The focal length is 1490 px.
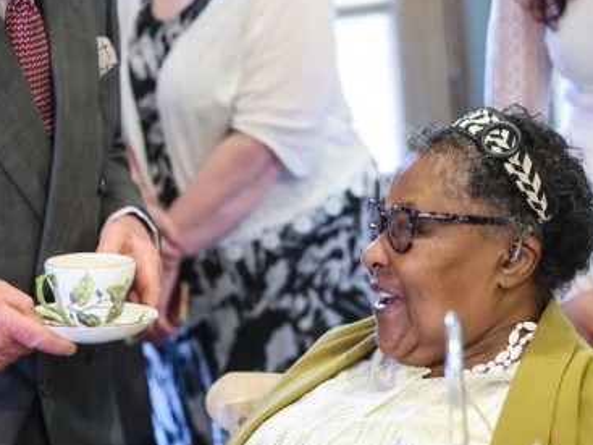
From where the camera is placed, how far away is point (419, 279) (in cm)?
192

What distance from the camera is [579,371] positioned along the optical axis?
5.95 feet

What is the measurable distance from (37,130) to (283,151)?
94 cm

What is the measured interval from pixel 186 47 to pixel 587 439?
1.41 meters

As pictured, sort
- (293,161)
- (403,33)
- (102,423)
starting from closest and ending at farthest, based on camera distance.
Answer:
(102,423)
(293,161)
(403,33)

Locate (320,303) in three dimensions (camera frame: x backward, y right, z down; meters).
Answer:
(-2.98, 0.05, 0.16)

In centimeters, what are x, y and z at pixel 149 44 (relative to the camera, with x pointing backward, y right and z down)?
(-295, -29, -35)

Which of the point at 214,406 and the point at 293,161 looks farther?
the point at 293,161

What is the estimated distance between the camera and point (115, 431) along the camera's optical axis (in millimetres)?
2242

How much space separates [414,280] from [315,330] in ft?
3.54

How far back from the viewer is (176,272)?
2904 mm

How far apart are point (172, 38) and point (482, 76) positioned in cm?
100

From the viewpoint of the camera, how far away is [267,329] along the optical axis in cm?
297

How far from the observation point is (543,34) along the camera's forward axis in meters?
2.58

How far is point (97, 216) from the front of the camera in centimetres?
215

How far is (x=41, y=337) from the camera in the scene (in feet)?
5.98

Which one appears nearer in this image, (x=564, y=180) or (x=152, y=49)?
(x=564, y=180)

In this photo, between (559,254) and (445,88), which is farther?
(445,88)

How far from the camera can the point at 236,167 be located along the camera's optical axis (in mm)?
2873

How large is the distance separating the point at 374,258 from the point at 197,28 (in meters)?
1.10

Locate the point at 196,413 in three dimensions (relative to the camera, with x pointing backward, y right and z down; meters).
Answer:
(-3.05, -0.20, 0.39)

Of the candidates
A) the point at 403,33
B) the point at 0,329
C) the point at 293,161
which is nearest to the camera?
the point at 0,329

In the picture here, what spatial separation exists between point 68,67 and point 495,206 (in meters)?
0.63
